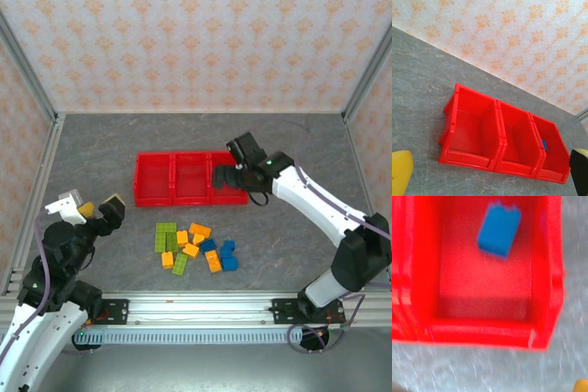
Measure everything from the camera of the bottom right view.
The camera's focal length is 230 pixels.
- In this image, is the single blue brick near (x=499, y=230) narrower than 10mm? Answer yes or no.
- No
